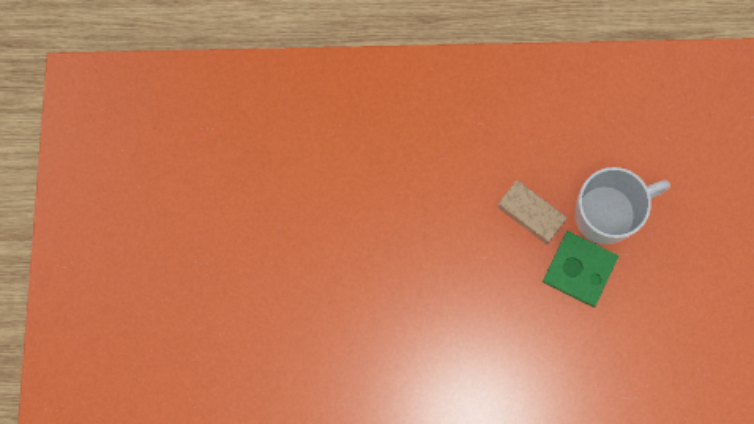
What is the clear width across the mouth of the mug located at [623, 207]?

0.071 m

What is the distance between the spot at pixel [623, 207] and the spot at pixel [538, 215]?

0.104 m

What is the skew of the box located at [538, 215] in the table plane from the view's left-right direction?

39°

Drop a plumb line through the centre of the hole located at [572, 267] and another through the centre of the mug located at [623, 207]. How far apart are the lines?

0.074 m

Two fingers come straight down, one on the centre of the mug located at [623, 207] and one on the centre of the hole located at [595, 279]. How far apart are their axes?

0.078 m

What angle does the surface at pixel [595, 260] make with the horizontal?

0°

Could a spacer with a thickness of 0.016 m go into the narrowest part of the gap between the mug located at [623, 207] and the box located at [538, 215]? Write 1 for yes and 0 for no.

0

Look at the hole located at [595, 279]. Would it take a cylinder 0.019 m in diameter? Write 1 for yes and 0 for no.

0

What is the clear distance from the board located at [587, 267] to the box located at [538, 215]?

0.008 m

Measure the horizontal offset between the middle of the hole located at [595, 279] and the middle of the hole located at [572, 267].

0.029 m

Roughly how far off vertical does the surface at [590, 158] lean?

90°

